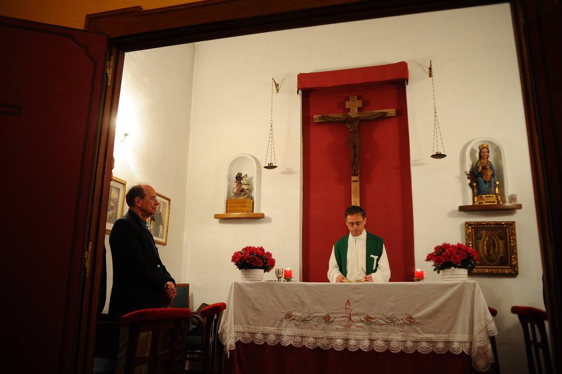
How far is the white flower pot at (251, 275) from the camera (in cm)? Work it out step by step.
Endpoints: (240, 274), (264, 274)
Actual span ≈ 23.4 cm
Span in the image = 264 - 240 = 24 px
Focal length ≈ 460 px
Depth = focal length × actual span / span in the image = 460 × 23.4 / 24 = 448.5 cm
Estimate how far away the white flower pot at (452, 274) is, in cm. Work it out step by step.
Endpoints: (440, 273), (468, 273)
Actual span ≈ 25.9 cm
Span in the image = 468 - 440 = 28 px
Depth = focal length × actual span / span in the image = 460 × 25.9 / 28 = 425.5 cm
